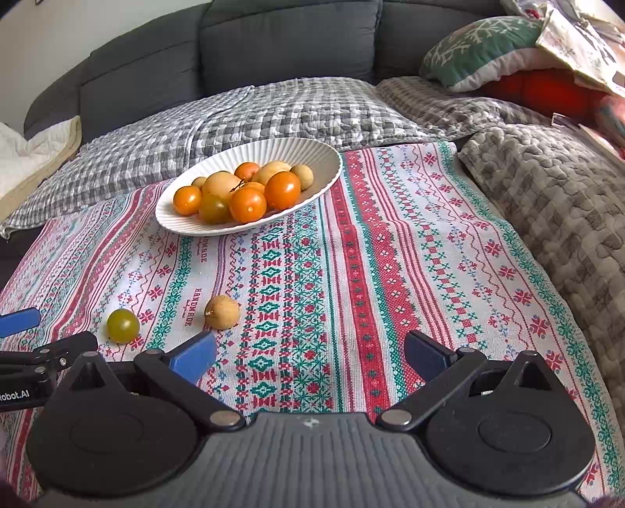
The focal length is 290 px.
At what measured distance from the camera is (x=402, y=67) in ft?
2.184

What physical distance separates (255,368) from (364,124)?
34.5cm

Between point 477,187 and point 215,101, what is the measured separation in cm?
66.9

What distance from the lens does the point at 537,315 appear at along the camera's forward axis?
157mm

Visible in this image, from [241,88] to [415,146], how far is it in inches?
25.04

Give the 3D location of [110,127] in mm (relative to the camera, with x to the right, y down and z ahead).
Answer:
(-734, -507, 794)

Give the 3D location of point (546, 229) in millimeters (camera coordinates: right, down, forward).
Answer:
(221, -33, 204)

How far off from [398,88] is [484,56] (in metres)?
0.301

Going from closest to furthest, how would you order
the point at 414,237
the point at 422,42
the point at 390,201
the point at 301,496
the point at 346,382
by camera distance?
the point at 301,496, the point at 346,382, the point at 414,237, the point at 390,201, the point at 422,42

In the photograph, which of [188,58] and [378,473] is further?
[188,58]

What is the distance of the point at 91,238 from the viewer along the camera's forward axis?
0.340 meters

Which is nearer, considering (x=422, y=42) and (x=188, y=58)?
(x=422, y=42)

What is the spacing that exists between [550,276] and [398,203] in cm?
16.8

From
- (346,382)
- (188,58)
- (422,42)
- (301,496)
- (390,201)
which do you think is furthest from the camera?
(188,58)

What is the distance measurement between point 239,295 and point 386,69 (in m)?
0.803

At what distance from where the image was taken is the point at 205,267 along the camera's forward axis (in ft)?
0.834

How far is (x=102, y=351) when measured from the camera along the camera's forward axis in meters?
0.191

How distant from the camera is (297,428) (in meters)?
0.054

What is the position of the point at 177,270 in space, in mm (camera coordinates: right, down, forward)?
(-128, 6, 262)

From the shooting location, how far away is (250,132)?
0.400 m

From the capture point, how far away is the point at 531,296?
17.0 cm

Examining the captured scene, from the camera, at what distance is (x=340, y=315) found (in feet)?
0.647

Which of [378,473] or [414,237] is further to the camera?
[414,237]
